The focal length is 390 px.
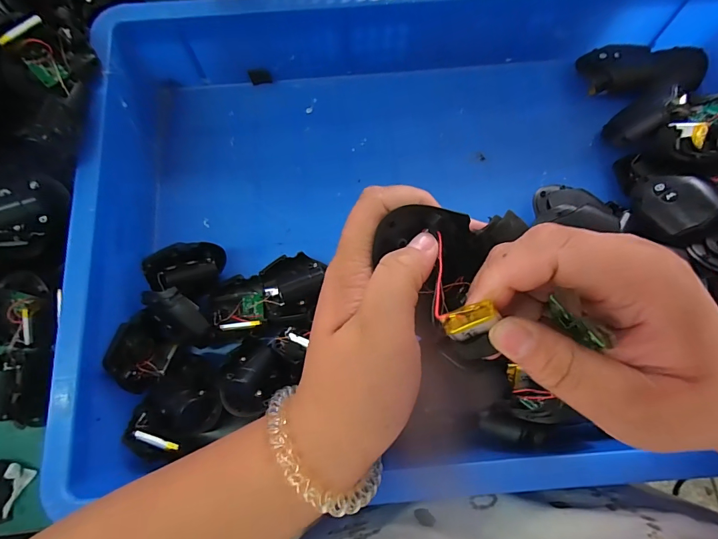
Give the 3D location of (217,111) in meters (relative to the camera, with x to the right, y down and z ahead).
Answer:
(-0.137, -0.153, 0.375)

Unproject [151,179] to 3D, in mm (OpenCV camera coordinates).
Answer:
(-184, -80, 344)

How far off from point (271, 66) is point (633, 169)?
1.122ft

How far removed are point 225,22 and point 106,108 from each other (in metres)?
0.120

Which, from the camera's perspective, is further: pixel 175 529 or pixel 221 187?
pixel 221 187

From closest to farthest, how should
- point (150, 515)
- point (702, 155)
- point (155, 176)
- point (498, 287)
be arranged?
point (498, 287), point (150, 515), point (702, 155), point (155, 176)

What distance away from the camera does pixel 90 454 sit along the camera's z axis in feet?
0.810

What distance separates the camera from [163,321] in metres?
0.294

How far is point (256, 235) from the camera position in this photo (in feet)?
1.151

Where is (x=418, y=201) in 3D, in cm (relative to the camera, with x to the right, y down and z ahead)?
(2.6, -3.0, 17.2)

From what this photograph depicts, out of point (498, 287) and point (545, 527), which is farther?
point (545, 527)

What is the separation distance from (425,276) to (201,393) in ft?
0.644

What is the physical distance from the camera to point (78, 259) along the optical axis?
265mm

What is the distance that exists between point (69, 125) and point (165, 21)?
12.3cm

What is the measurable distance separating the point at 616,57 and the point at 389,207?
331 mm

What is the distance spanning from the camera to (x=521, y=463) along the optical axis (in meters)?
0.249

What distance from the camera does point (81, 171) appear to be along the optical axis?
0.906ft

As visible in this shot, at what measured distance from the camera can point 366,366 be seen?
14.4cm

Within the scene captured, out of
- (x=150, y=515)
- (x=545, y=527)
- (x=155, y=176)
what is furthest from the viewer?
(x=155, y=176)

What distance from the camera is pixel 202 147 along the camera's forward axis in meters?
0.364

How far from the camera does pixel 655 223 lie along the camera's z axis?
303 mm

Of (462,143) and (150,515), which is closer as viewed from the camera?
(150,515)

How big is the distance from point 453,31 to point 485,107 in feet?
0.238
